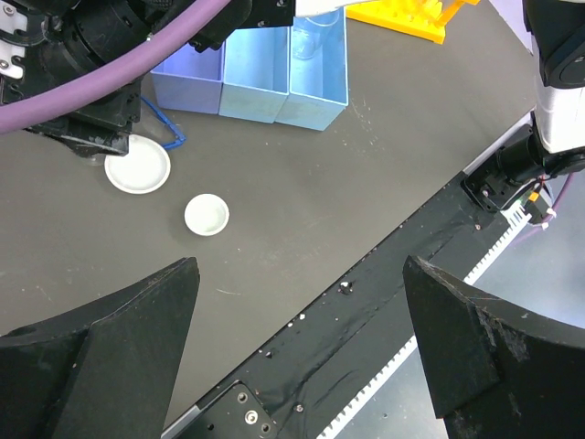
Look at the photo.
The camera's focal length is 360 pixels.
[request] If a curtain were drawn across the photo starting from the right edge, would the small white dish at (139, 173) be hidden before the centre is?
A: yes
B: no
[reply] B
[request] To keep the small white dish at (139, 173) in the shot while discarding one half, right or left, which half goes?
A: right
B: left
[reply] A
